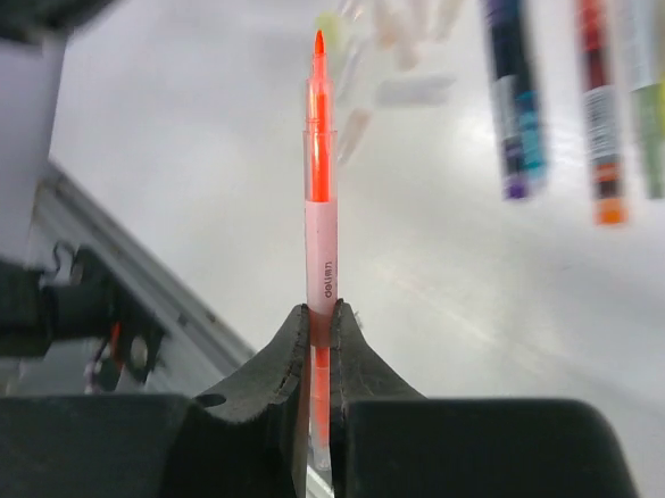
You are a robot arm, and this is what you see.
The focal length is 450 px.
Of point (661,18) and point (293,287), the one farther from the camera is point (293,287).
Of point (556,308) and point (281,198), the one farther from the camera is point (281,198).
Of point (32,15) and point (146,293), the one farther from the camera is point (146,293).
